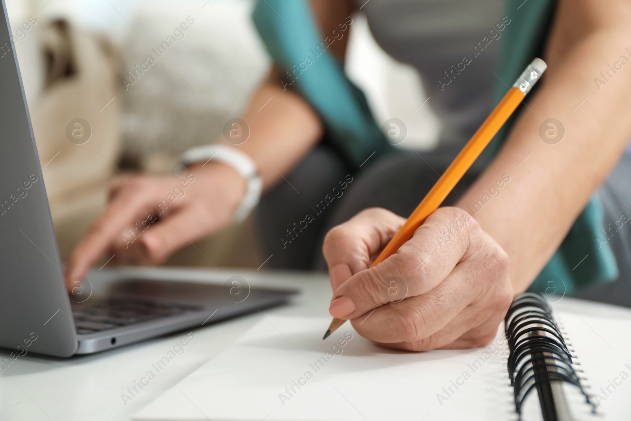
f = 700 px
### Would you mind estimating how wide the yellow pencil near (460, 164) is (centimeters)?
0.7cm.

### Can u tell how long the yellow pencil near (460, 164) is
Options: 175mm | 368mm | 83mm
175mm

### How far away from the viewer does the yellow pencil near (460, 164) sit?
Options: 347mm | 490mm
347mm

